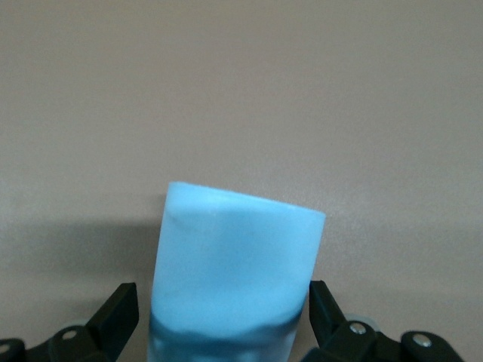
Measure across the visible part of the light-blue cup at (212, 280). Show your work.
Actual span ≈ 7.0 cm
Endpoints: (154, 270), (305, 297)
Span in pixels = √((305 - 154)² + (297 - 270)²) = 153 px
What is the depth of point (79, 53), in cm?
19.5
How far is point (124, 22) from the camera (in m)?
0.200
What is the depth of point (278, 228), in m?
0.116
